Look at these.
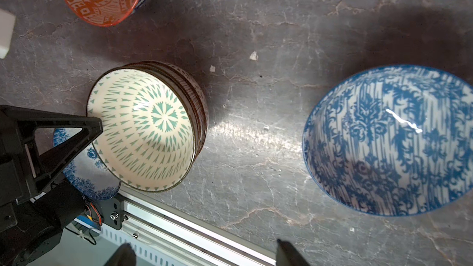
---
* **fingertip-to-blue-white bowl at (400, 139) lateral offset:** Right by 18 centimetres.
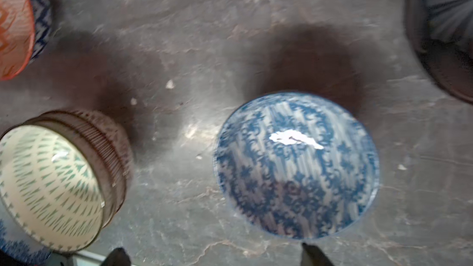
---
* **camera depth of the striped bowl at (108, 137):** 25 centimetres.
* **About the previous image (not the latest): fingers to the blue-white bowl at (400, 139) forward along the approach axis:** 12 centimetres.
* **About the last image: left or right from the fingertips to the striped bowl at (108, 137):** Left.
